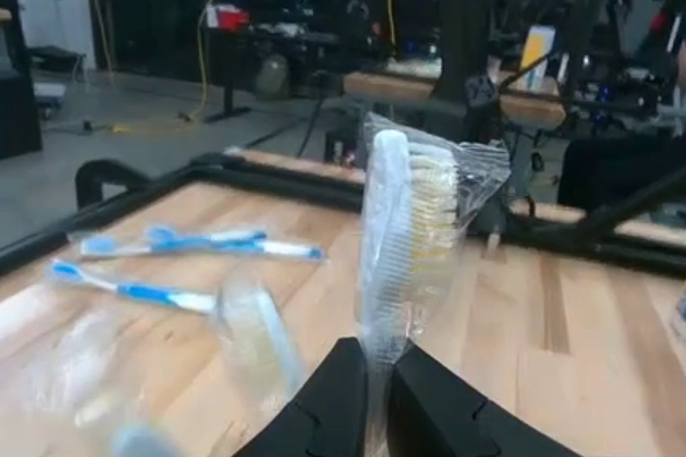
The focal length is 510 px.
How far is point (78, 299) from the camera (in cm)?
43.6
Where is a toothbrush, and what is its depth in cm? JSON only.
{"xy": [193, 302], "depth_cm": 44.4}
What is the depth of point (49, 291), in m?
0.442
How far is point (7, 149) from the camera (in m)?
3.237
